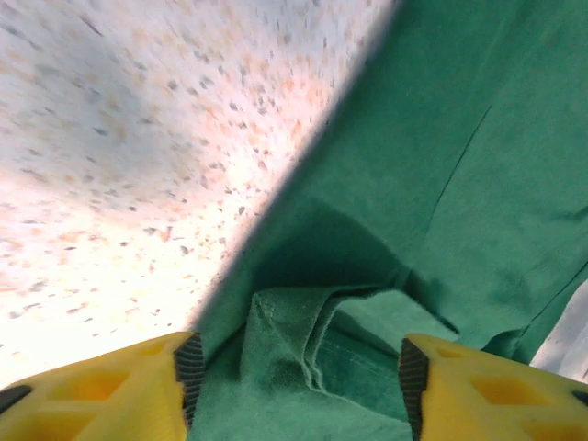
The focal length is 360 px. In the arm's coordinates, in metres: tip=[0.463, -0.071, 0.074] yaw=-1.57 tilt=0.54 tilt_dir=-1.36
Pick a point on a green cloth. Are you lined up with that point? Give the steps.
Green cloth: at (432, 216)
Going straight down, the gripper lands at: (222, 259)
Offset right in the image ≈ 0.113 m
Offset up in the image ≈ 0.000 m
Image right, in the arm's axes = (cos(yaw), sin(yaw)) = (cos(-1.57), sin(-1.57)) = (0.001, -1.000)
Image up, in the arm's axes = (-sin(yaw), cos(yaw)) = (1.000, 0.001)
Move = offset right × image right + offset up × image up = 0.113 × (0.001, -1.000) + 0.000 × (1.000, 0.001) = (0.000, -0.113) m
New position = tip + move = (0.463, -0.071) + (0.000, -0.113) = (0.463, -0.184) m
Length of the move = √(0.000² + (-0.113)²) = 0.113 m
Lined up (within 0.02 m)? 0.113 ≥ 0.02, so no
